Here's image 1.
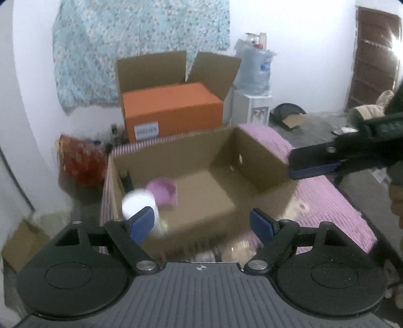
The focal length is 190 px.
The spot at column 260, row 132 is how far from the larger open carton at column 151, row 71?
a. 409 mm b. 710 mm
b
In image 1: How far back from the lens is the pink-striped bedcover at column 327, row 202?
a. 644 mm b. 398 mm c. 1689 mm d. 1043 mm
b
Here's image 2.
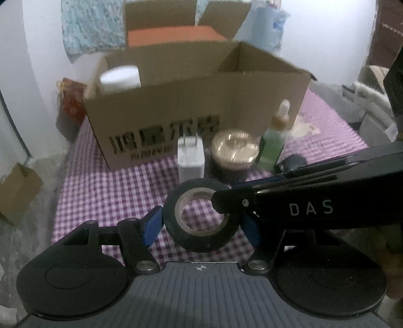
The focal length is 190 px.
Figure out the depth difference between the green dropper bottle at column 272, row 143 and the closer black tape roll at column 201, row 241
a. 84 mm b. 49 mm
a
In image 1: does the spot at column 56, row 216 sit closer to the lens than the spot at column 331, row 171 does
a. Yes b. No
b
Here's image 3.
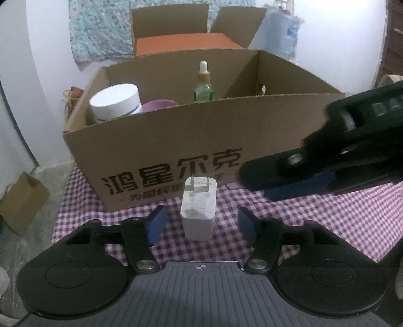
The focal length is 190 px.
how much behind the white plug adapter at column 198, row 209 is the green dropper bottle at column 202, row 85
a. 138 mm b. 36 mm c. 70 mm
a
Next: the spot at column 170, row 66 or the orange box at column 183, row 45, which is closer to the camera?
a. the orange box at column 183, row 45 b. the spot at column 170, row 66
b
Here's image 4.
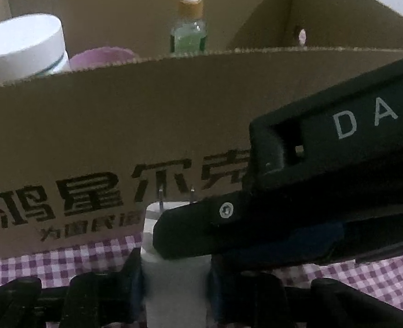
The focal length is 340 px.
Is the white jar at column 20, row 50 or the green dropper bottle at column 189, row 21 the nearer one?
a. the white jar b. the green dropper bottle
a
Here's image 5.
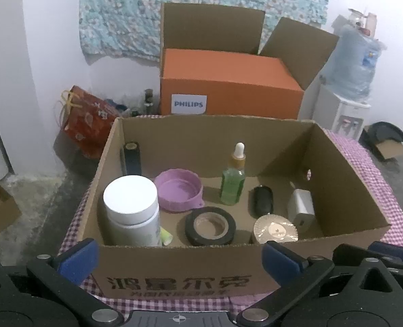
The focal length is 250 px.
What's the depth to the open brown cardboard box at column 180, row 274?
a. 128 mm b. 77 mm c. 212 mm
c
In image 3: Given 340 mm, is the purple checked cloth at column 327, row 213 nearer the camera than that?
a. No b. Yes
b
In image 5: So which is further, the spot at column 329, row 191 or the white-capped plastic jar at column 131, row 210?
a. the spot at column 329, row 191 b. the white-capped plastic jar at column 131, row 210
a
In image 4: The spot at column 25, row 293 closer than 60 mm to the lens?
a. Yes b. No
b
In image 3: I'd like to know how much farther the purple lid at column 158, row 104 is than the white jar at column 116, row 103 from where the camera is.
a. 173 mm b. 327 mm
a
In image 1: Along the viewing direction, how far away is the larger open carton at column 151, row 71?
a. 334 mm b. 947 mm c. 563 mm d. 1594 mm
b
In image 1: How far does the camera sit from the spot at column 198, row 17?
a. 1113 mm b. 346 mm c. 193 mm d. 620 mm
a
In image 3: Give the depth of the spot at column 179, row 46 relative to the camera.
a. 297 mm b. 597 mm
b
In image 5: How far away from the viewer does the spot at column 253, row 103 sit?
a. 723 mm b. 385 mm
a
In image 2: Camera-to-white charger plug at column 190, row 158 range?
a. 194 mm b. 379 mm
a
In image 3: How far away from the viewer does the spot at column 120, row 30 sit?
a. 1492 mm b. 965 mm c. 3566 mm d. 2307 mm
b
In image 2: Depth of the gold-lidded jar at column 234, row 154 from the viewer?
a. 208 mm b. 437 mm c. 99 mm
a
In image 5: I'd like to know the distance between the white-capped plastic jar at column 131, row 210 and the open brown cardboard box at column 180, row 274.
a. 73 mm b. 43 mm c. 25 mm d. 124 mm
a
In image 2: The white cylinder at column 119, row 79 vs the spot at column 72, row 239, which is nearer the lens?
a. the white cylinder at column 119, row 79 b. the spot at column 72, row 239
b
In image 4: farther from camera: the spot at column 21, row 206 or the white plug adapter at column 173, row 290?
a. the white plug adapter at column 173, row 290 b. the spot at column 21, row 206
b
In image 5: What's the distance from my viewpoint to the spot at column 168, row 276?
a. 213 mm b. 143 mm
a
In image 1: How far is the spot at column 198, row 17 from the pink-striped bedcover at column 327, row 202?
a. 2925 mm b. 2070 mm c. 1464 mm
c
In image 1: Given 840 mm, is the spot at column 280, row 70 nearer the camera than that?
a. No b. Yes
a
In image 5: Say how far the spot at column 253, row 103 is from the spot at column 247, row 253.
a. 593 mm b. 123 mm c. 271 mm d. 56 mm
a
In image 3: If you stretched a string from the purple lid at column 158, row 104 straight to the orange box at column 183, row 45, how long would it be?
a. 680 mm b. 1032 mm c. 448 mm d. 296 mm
c
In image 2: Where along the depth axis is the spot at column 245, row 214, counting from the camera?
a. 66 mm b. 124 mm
b
